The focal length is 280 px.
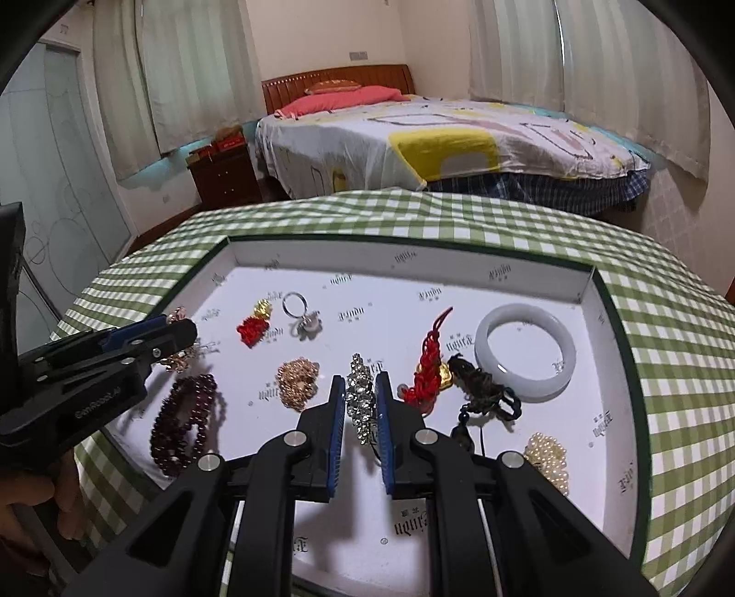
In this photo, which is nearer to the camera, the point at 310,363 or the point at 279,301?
the point at 310,363

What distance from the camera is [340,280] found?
8.95 inches

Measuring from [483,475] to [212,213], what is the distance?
2.007 feet

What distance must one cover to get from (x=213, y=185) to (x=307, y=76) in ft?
3.940

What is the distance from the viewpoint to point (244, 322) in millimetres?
195

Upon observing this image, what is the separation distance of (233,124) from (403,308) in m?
2.326

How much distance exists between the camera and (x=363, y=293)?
21.2cm

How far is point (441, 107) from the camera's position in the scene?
88.2 centimetres

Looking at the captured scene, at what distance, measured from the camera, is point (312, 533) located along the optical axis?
0.100m

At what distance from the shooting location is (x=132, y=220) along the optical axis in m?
1.773

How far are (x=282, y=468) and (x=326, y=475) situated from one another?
0.039 feet

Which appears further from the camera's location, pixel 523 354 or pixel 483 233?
pixel 483 233

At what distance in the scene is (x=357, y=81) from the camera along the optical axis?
1826 mm

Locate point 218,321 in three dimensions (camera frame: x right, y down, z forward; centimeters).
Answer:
(-11.6, 0.5, 21.5)

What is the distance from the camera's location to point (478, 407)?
124 millimetres

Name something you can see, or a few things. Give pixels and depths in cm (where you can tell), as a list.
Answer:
- green-checked tabletop (666, 322)
- dark tassel (483, 391): 12.8 cm
- dark red bead bracelet (184, 425)
- pale jade bangle (526, 352)
- silver ring (299, 312)
- gold bead (445, 375): 14.7 cm

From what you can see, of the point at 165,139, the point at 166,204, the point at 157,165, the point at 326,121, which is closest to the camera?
the point at 326,121

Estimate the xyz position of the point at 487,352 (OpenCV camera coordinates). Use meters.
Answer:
(0.075, 0.022, 0.151)
